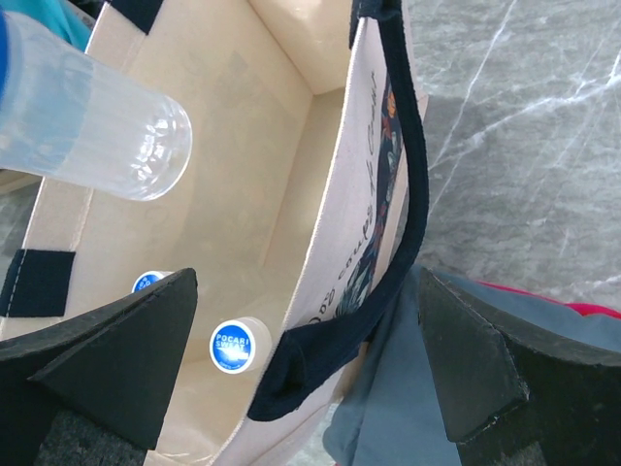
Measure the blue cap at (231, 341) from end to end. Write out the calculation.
Real span ≈ 2.5 cm
Edge pixels: (231, 324), (231, 370)
Apparent span = 370 − 324 = 46 px
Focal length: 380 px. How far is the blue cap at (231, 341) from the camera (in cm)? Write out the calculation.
Distance = focal length × real span / apparent span = 380 × 2.5 / 46 = 20.7 cm
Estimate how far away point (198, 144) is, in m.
0.311
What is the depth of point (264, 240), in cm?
42.6
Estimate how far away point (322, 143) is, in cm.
44.3
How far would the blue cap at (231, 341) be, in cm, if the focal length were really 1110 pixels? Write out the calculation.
Distance = focal length × real span / apparent span = 1110 × 2.5 / 46 = 60.3 cm
